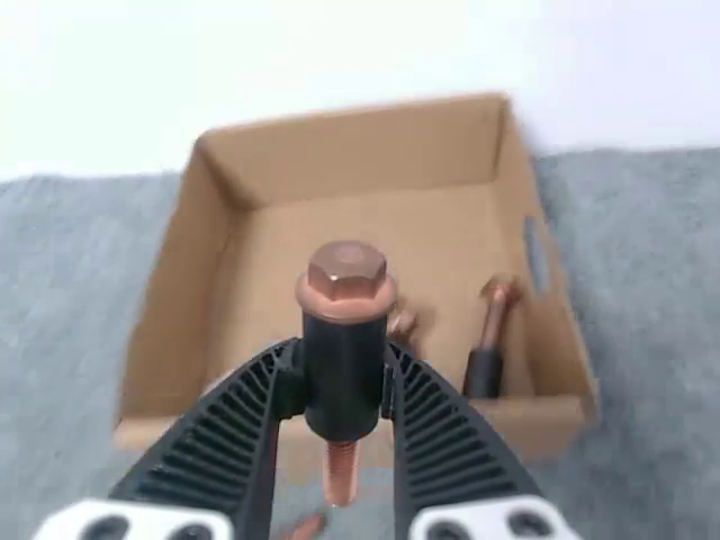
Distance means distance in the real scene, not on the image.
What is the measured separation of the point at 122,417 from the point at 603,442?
0.724 feet

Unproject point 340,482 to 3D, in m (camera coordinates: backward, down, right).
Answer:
(-0.137, 0.057, -0.008)

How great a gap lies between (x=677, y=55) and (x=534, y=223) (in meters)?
0.154

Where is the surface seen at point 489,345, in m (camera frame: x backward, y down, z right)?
(-0.270, 0.040, 0.063)

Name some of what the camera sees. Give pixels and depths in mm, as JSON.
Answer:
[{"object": "white wall", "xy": [339, 57], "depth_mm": 325}, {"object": "box", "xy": [226, 203], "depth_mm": 343}]

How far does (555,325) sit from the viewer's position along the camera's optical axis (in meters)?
0.236

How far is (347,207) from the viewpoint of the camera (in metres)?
0.359

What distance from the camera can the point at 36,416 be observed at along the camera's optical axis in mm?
291

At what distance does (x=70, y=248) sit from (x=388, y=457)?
28.2 cm

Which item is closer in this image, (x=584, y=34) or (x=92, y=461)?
(x=92, y=461)

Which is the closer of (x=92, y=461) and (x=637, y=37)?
(x=92, y=461)

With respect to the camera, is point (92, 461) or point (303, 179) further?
point (303, 179)

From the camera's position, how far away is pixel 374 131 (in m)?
0.324

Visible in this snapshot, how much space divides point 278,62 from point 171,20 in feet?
0.220

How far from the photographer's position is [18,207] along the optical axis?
1.329 feet

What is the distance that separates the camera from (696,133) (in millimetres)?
354

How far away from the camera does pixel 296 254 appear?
1.114 feet

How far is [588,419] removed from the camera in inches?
7.79
